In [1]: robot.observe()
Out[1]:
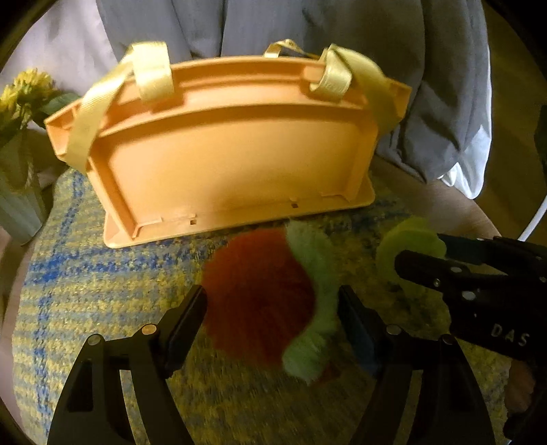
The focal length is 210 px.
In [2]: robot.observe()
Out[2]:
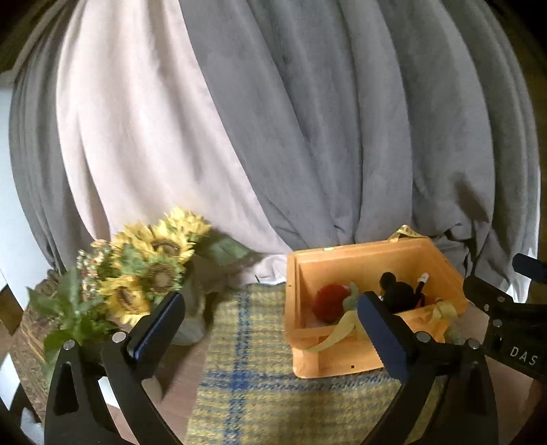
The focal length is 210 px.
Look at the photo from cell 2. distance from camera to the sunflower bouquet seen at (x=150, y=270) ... 26.1 centimeters
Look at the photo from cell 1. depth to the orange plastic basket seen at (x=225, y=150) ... 13.9 centimeters
